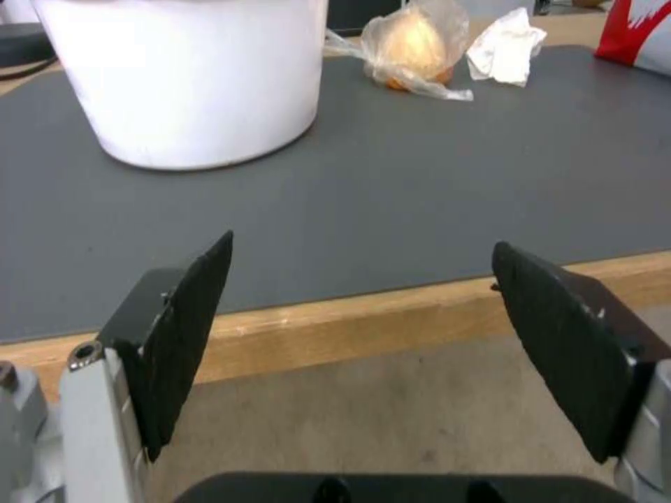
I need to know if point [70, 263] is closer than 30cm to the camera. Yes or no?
Yes.
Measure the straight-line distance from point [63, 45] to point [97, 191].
67mm
